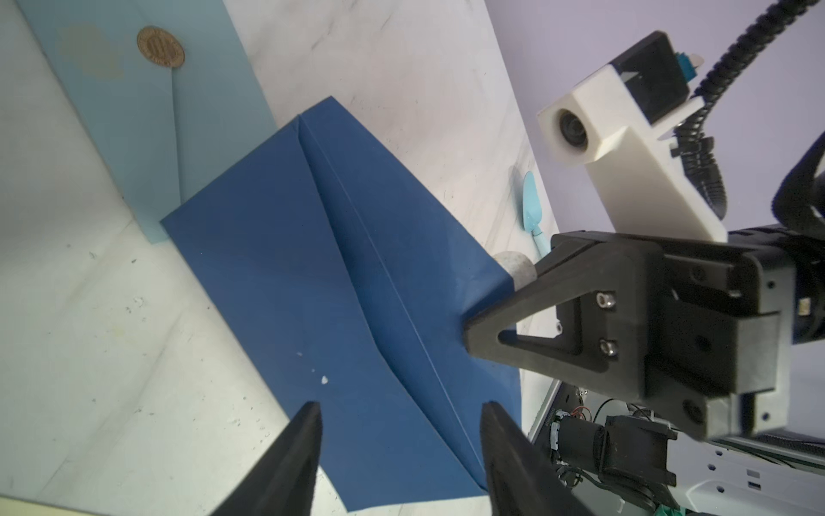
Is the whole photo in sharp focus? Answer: No, the black fingertips at the bottom edge are blurry.
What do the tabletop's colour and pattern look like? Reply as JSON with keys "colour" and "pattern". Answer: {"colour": "whitish", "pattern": "marbled"}
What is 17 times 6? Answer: It's 102
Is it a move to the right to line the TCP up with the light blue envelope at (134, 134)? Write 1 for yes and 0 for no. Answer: 0
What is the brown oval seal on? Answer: The light blue envelope
